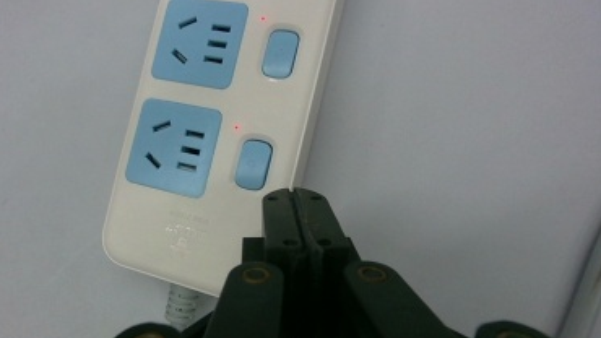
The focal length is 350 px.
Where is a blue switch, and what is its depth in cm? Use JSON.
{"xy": [257, 150], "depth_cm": 12.9}
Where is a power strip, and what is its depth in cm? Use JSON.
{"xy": [228, 99], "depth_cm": 13.2}
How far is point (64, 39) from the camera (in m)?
0.186
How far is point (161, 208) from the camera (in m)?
0.135
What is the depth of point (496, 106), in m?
0.139
